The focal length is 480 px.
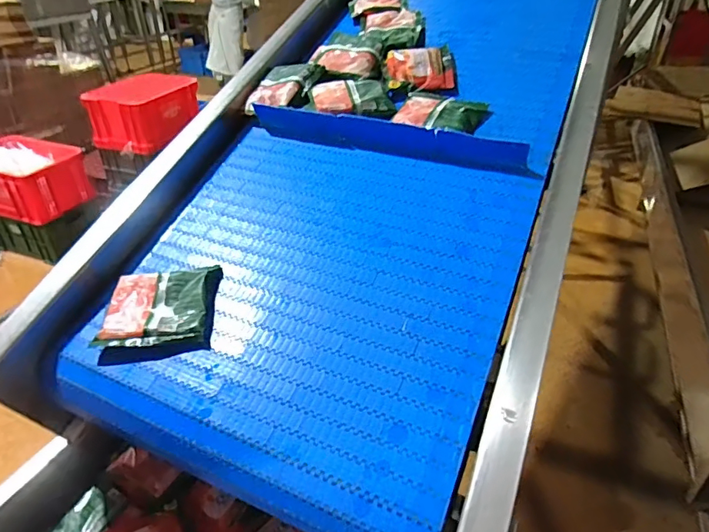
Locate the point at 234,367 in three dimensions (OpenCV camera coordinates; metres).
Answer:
(-0.147, 0.125, 0.591)

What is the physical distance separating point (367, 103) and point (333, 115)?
0.076 meters

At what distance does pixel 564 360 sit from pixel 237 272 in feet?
5.822

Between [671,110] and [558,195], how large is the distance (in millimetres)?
2064

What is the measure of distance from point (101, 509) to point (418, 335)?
0.570 meters

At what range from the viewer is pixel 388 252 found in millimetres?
674

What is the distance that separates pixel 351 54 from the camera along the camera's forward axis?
93.5 centimetres

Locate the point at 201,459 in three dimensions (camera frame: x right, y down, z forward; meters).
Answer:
(-0.173, 0.219, 0.544)

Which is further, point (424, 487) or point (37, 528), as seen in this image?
point (37, 528)

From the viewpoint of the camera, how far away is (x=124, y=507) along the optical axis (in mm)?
744

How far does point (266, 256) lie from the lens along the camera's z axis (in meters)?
0.706

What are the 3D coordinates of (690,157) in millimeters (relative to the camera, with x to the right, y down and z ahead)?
(1492, -484, 2138)

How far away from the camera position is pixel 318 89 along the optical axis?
2.934 feet

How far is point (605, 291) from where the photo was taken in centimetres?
245.6

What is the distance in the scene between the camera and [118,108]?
2527 mm

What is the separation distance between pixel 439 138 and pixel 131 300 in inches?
20.08

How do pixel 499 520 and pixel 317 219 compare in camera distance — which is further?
pixel 317 219

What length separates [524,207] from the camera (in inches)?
26.92

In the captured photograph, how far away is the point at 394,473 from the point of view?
19.12 inches

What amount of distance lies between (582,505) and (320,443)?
148.2 cm

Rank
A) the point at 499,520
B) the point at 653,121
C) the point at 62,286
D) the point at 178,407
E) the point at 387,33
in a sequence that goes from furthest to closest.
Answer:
the point at 653,121 → the point at 387,33 → the point at 62,286 → the point at 178,407 → the point at 499,520

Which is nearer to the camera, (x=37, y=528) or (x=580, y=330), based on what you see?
(x=37, y=528)

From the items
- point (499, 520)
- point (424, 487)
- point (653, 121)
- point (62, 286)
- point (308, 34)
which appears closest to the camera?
point (499, 520)
